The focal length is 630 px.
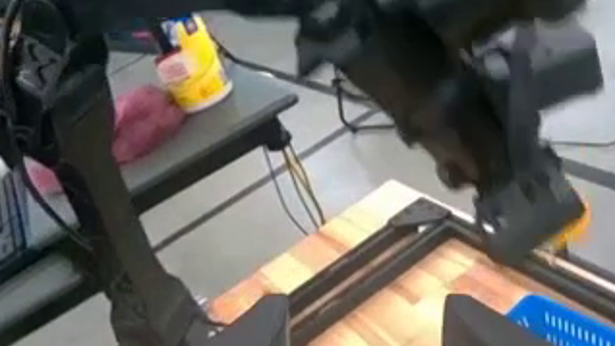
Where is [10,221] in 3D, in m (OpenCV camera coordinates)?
(-0.539, 0.089, 1.134)

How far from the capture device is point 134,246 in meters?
0.579

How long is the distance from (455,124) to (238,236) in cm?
237.6

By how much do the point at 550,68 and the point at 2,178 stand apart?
1.289 meters

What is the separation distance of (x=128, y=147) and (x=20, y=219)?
0.284m

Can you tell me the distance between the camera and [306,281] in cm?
82.1

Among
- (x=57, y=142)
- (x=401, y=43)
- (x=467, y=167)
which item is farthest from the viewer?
(x=57, y=142)

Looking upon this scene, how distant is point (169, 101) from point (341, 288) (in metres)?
0.479

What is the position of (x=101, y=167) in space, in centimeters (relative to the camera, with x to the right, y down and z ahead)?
(-17.1, -0.4, 52.3)

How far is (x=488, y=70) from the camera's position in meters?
0.359

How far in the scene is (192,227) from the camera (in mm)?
2898

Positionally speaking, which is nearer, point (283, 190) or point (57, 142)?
point (57, 142)

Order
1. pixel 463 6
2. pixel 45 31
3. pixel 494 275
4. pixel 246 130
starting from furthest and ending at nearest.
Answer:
pixel 246 130, pixel 494 275, pixel 45 31, pixel 463 6

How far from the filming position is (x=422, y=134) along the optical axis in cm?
36.7

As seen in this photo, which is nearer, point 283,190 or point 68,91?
point 68,91

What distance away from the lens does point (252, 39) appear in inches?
201.21

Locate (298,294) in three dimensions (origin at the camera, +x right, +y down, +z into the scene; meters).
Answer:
(-0.011, 0.152, 0.773)

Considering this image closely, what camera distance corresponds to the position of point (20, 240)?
41.27 inches

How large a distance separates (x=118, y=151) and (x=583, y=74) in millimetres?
789

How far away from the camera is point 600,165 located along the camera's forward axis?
2.171 m

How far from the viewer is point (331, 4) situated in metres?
0.329

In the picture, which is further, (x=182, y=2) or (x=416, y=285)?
(x=416, y=285)

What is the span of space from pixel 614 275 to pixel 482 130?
1580 mm
